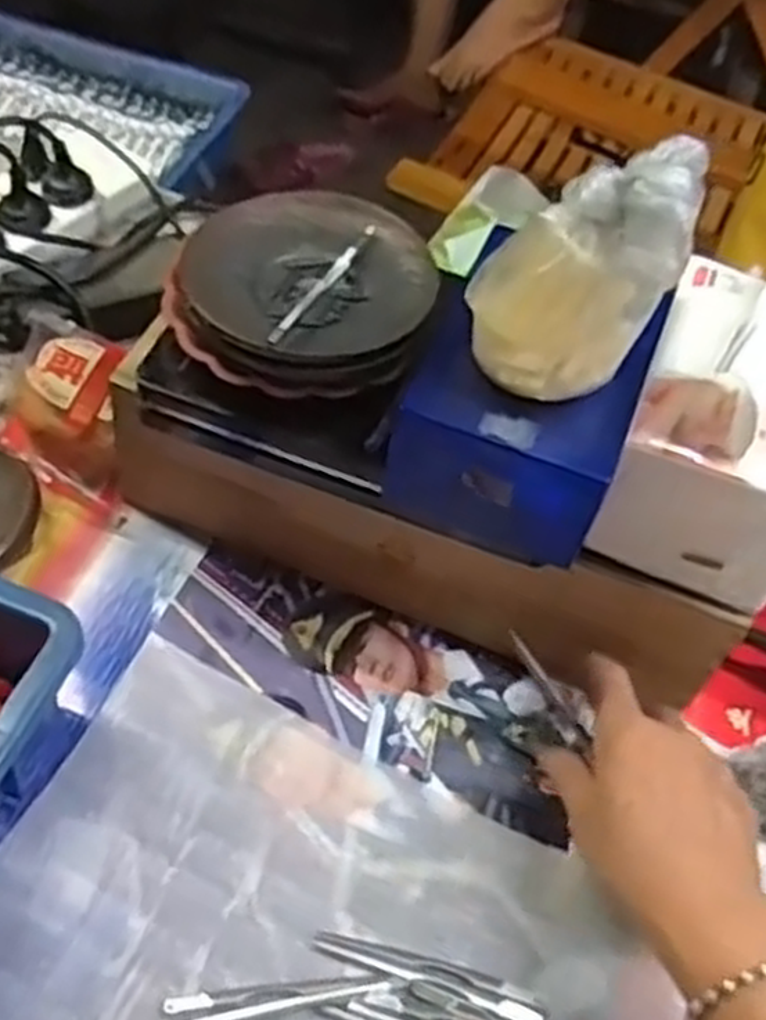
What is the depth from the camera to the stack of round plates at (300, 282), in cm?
48.6
